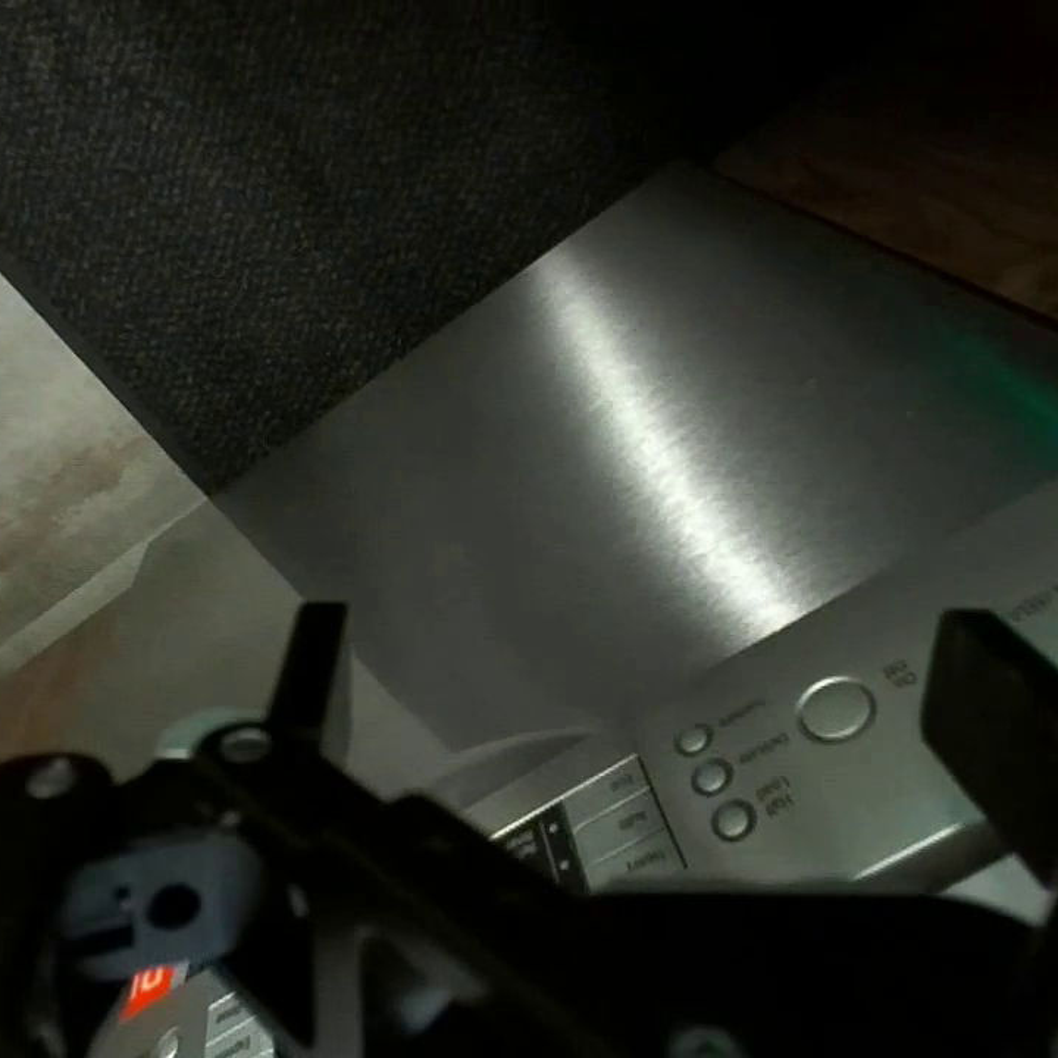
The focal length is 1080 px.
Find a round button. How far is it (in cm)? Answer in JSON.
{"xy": [839, 703], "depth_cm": 31.5}
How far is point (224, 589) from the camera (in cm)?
78.4
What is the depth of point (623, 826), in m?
0.329
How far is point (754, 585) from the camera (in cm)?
40.0
